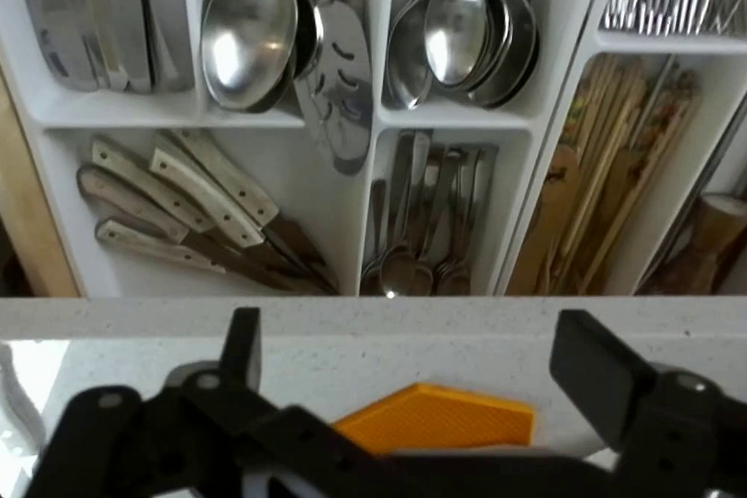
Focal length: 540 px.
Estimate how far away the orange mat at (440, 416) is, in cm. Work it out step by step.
Real size ~ 14.7 cm
Edge pixels: (337, 422), (533, 411)
Size in pixels = sqrt((533 - 337)**2 + (422 - 411)**2) = 196 px
Depth = focal length * real size / size in pixels = 540 * 14.7 / 196 = 40.5 cm
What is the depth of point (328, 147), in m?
0.376
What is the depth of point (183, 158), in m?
0.419
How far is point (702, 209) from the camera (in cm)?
45.3
